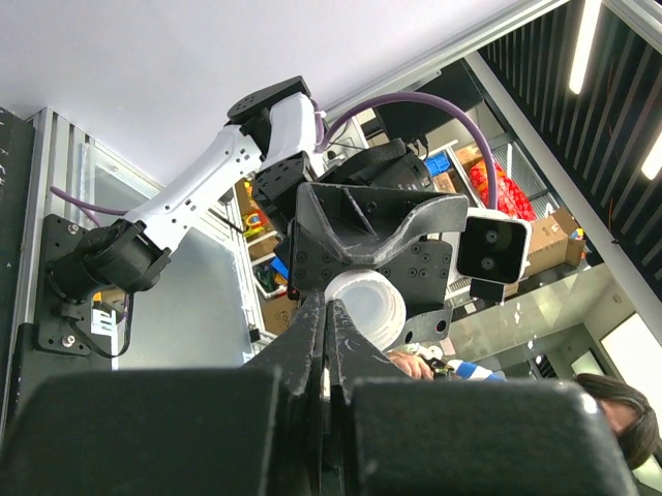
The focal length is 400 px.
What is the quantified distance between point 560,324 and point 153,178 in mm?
4553

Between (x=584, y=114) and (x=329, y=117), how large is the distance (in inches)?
139.83

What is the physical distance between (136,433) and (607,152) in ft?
13.804

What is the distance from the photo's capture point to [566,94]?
3.560 m

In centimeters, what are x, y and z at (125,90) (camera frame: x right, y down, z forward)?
(-34.0, -26.5, 65.6)

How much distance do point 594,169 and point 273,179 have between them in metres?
4.138

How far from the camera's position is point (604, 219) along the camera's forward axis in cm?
367.2

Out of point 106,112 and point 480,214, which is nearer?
point 480,214

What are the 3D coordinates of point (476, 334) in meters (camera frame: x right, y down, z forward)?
(1.440, 0.827, 4.027)

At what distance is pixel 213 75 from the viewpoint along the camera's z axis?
683 mm

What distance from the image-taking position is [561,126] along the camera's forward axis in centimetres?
382.0

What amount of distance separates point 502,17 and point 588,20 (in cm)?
294.2

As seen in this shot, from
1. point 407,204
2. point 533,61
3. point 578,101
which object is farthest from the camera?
point 533,61

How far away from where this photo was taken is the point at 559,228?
340.8cm

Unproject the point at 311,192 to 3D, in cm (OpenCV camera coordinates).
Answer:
(-1.0, -3.0, 20.3)

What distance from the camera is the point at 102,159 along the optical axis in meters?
0.718

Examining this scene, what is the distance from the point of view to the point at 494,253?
26.9 cm

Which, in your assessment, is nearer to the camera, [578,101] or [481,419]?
[481,419]

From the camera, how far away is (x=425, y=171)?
0.328m

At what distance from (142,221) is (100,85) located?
30.9 cm

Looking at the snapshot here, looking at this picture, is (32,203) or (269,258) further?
(269,258)

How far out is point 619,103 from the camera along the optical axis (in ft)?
10.160

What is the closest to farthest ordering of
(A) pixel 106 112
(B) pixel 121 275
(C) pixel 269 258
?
(B) pixel 121 275, (A) pixel 106 112, (C) pixel 269 258
